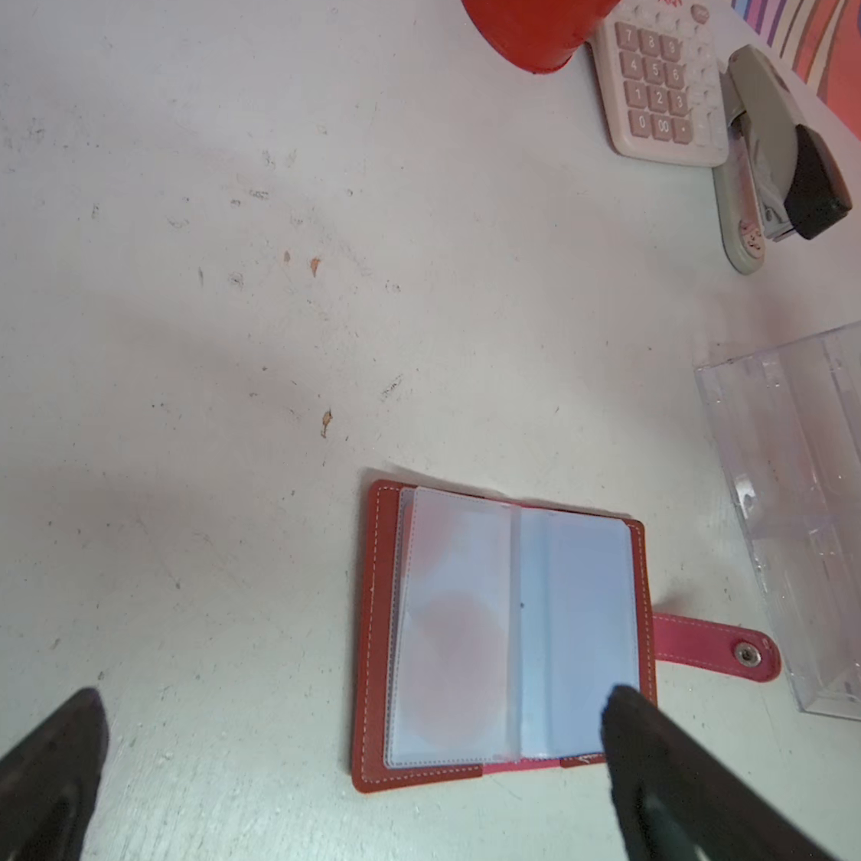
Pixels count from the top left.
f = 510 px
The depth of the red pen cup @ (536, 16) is 277 mm.
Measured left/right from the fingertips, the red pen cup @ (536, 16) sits 102 mm right.
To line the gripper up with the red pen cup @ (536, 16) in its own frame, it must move 150 mm up.
